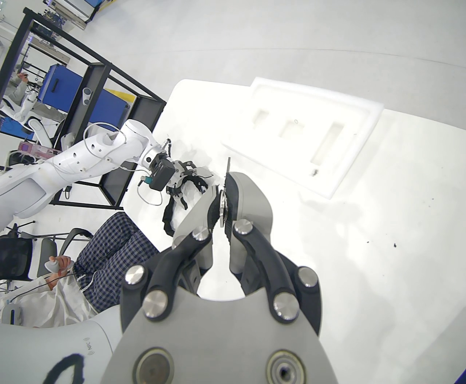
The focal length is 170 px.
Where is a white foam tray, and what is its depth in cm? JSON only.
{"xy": [308, 134], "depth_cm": 38.3}
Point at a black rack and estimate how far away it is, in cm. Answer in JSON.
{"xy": [146, 110], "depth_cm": 114.9}
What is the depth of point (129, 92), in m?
2.033
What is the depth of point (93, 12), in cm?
338.7
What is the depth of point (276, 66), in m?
1.144
